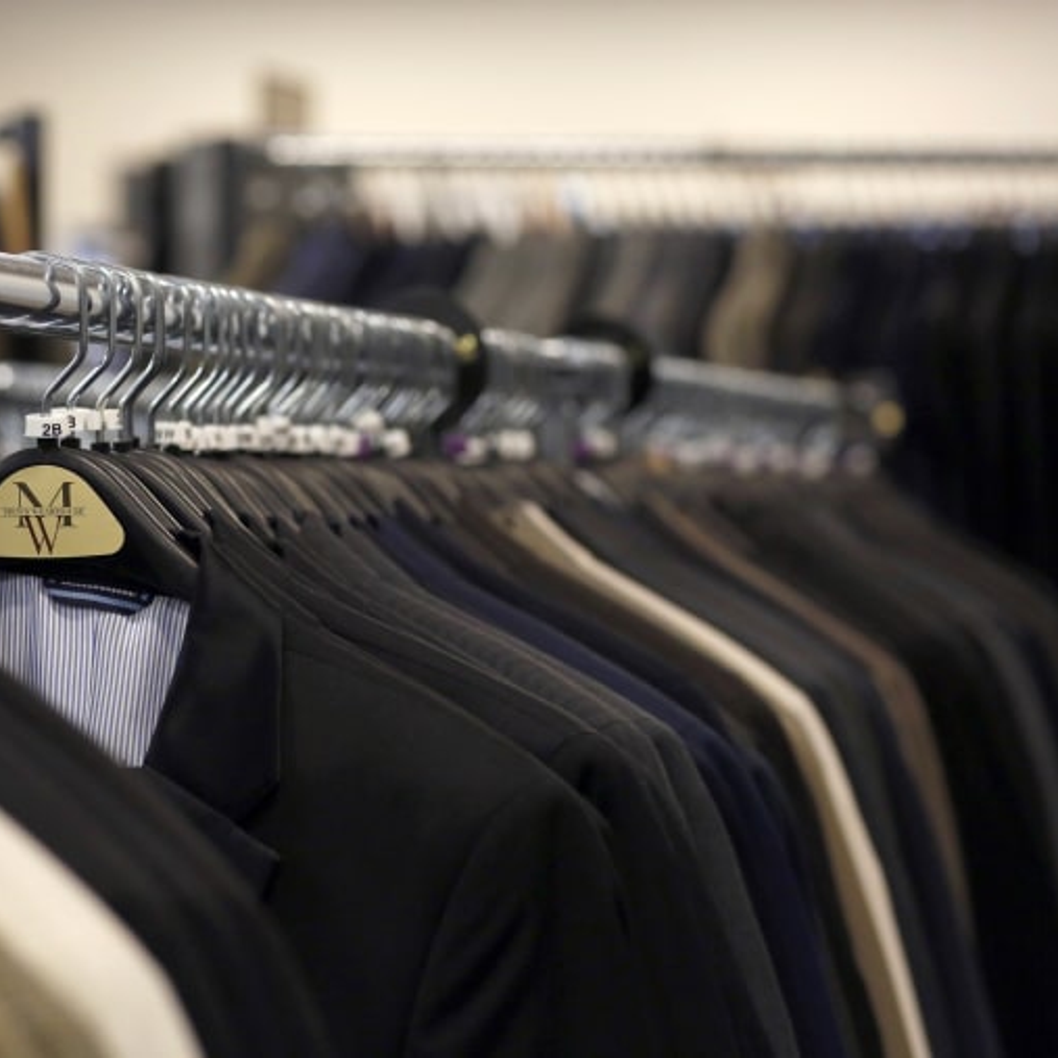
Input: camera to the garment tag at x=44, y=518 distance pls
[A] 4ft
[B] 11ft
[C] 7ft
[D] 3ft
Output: [C] 7ft
